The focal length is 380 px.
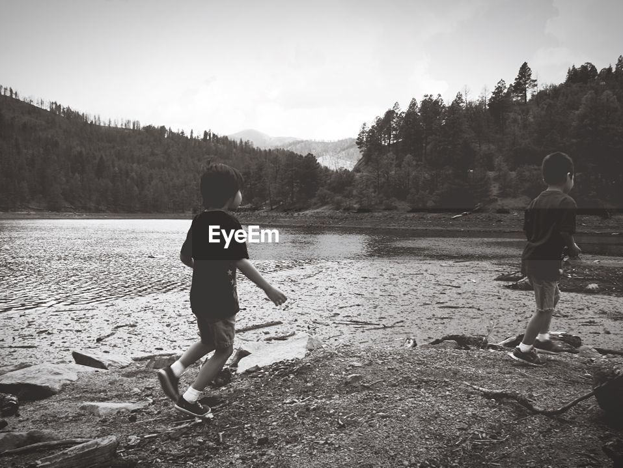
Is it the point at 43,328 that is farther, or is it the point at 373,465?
the point at 43,328

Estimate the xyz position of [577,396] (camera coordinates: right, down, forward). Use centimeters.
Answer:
(268, 164, 380)

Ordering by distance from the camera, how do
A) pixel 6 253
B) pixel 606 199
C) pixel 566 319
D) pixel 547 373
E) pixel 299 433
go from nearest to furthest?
pixel 299 433 < pixel 547 373 < pixel 566 319 < pixel 6 253 < pixel 606 199

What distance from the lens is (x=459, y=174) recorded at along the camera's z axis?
76.8 m

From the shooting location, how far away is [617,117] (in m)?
73.7

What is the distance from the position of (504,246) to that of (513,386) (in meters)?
33.0

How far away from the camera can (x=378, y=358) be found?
16.9 ft

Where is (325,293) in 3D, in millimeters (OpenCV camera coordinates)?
(497, 2153, 13735)

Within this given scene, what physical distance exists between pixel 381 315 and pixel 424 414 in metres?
6.73

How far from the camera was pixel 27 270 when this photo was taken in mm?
20364

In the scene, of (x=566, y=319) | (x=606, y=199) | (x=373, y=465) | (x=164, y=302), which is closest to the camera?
(x=373, y=465)

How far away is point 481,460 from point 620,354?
4.07 meters

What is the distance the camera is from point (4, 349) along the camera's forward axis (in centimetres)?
808

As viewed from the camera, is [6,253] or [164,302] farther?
[6,253]

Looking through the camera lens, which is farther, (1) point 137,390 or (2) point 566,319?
(2) point 566,319

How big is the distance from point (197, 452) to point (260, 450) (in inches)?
20.8

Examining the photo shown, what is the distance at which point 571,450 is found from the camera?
296 cm

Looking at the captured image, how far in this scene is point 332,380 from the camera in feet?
14.6

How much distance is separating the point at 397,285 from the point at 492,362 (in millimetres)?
10039

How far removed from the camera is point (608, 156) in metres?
66.2

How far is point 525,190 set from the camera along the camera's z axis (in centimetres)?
7253

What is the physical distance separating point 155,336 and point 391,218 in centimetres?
7318

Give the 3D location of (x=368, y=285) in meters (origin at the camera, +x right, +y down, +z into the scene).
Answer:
(2.30, 2.05, 15.22)
